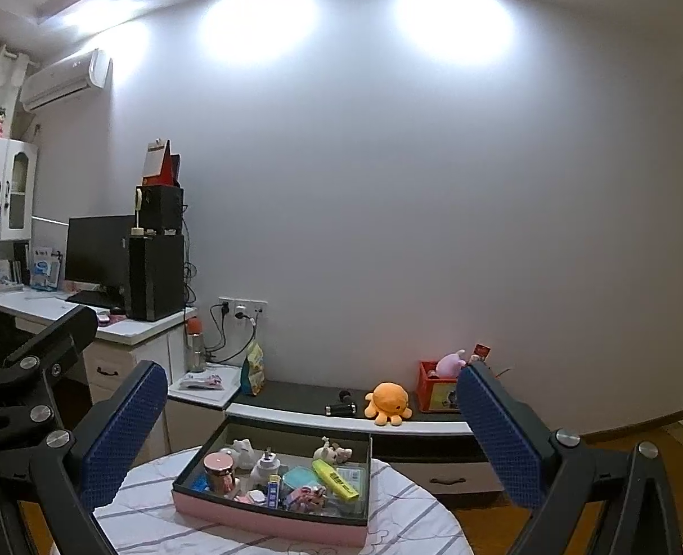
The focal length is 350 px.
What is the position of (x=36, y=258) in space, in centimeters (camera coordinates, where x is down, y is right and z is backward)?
(-11.2, -200.5, -164.0)

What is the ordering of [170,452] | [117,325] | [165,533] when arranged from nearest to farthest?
[165,533] < [117,325] < [170,452]

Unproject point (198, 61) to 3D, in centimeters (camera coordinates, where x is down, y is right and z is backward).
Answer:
(-115.3, -73.6, -146.9)

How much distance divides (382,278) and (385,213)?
0.29 m

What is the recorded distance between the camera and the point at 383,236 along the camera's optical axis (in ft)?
4.92

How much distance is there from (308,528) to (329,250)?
1.24m

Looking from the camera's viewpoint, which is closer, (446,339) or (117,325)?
(117,325)

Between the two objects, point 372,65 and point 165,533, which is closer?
point 165,533

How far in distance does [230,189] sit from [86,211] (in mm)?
978

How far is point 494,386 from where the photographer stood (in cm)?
10.3

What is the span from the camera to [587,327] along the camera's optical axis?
58.01 inches

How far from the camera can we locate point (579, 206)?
1.42 metres

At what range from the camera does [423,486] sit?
1198 mm

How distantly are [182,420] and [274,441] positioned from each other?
90.9cm

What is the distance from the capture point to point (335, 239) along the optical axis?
1516 mm

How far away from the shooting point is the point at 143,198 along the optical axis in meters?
1.27

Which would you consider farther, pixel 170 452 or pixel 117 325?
pixel 170 452

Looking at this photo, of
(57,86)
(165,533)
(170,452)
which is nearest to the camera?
(165,533)

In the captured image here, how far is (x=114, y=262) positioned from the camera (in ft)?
4.71

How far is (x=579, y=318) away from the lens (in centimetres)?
147.3

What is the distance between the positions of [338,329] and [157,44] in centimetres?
190.7

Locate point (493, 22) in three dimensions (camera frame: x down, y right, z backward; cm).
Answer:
(-131.6, 84.2, -133.4)

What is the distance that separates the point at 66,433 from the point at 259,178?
156.1 centimetres
